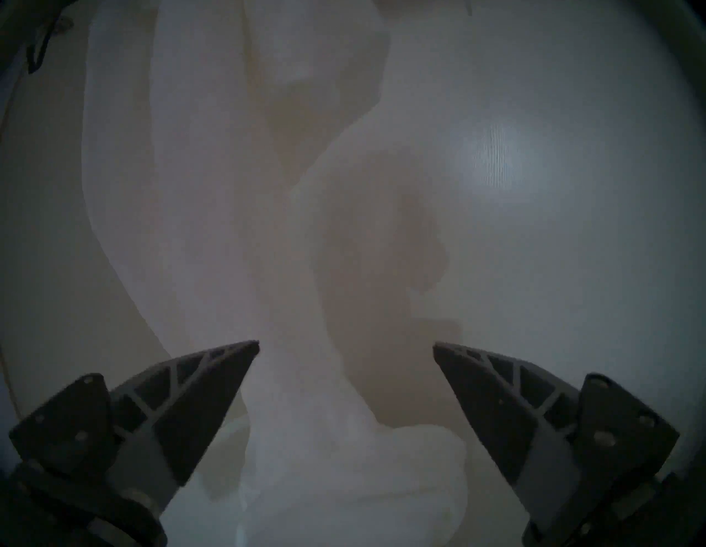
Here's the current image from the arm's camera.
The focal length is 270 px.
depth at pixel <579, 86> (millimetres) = 314
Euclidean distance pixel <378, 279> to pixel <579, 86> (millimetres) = 459
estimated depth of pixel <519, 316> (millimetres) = 396
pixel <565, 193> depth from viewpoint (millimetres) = 349
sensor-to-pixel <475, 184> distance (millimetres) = 410
